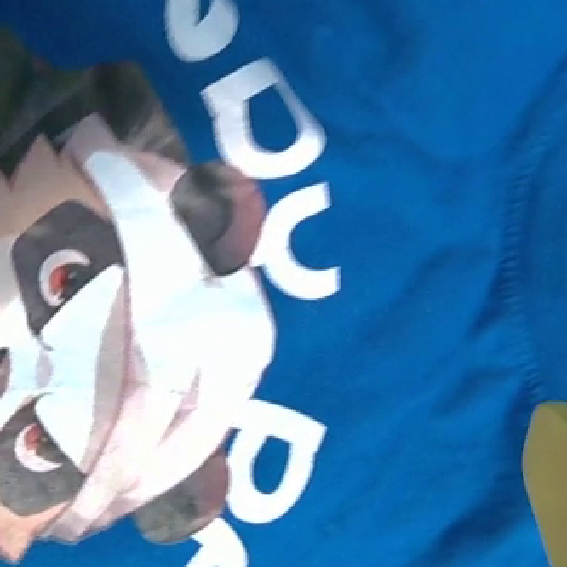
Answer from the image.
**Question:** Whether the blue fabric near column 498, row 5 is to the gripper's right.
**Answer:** yes

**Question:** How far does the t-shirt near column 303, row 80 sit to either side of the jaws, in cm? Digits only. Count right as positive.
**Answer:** 1.2

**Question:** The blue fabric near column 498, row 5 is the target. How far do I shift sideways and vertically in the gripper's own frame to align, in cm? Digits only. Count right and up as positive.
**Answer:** 7.3, 3.2

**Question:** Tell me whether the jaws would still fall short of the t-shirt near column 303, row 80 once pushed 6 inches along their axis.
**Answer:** no

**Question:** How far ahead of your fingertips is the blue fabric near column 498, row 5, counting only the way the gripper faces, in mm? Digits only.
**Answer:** 136

